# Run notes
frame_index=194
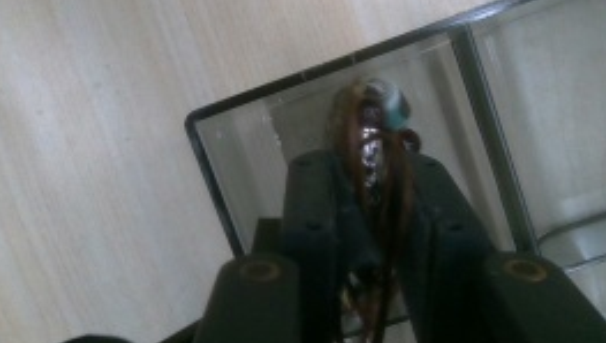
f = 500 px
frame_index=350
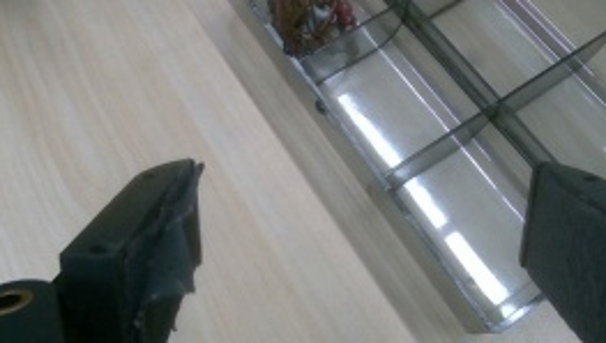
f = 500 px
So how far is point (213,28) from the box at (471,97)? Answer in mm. 124 mm
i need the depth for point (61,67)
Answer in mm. Close to 239 mm.
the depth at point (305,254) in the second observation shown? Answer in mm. Its depth is about 199 mm.
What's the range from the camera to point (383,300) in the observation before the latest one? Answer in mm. 89 mm from the camera.
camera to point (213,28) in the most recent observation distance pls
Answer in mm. Its depth is about 239 mm.
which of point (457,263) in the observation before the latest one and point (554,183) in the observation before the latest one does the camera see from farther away Looks like point (554,183) in the observation before the latest one.
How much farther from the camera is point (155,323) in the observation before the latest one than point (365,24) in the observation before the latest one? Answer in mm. Point (155,323) in the observation before the latest one is 22 mm farther back.
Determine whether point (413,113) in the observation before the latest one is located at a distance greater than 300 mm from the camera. No.
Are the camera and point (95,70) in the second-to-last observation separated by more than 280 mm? No.
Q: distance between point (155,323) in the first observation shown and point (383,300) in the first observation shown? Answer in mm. roughly 95 mm
